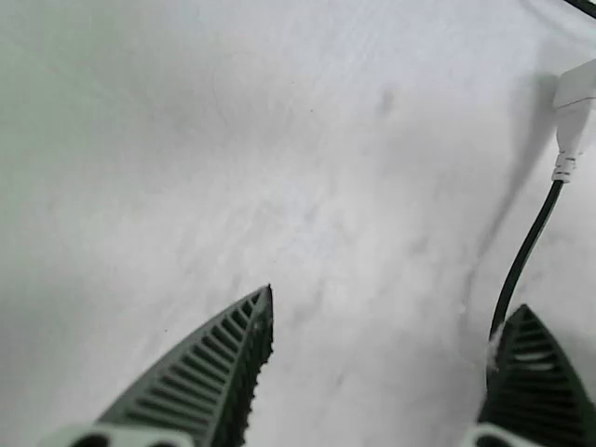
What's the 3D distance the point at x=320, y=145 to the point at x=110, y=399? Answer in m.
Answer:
around 0.155 m
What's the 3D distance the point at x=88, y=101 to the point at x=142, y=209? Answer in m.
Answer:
around 0.056 m
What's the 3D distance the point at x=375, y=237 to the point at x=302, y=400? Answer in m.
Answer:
around 0.087 m
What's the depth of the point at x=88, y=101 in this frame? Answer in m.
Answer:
around 0.197 m
